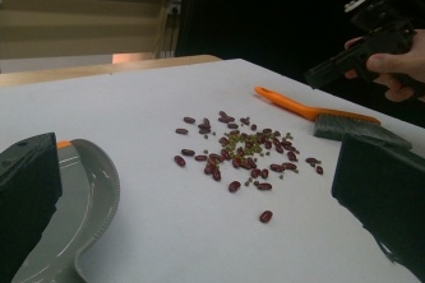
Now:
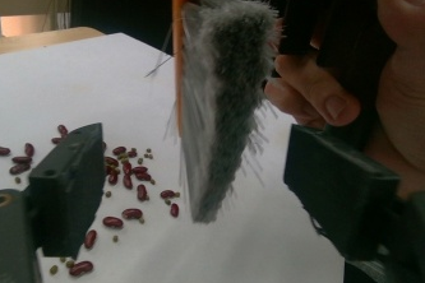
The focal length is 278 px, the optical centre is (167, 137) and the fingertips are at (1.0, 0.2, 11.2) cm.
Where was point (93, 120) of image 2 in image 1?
[243, 112]
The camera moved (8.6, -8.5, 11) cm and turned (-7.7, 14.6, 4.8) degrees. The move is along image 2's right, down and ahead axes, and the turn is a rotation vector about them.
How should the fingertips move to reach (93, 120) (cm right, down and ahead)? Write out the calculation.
Match in image 1: (243, 112)
Lens distortion: small
With the camera's turn undone = (243, 112) rotated by (7.7, -14.6, -4.8) degrees = (167, 72)
Disparity in x = 167 - 93 = 74 px
Pixels from centre = 167 - 167 = 0 px
Depth = (focal length * move right - pixels from centre * move ahead) / disparity = (278 * 8.6 - 0 * 11) / 74 = (2390.8 - 0) / 74 = 2390.8 / 74 = 32.3 cm
Right of the camera = (x - centre x) * depth / focal length = (93 - 167) * 32.3 / 278 = -8.6 cm
Down from the camera = (y - centre y) * depth / focal length = (120 - 137) * 32.3 / 278 = -2.0 cm
Offset = (right, down, depth) - fingertips = (-8.6, -2.0, 32.3) - (1.0, 0.2, 11.2) = (-9.6, -2.2, 21.1) cm
If I closed now, would that point be between the fingertips? no
